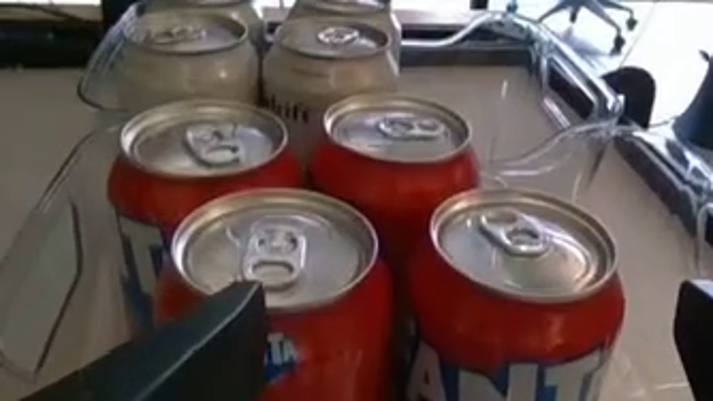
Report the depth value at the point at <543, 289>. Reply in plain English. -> Close to 18.0 centimetres.
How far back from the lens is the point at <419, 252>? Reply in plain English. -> I'd estimate 19.7 centimetres.
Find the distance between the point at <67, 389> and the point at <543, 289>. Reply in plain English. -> Around 13.3 centimetres.
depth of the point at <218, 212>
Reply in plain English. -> Roughly 20.1 centimetres.
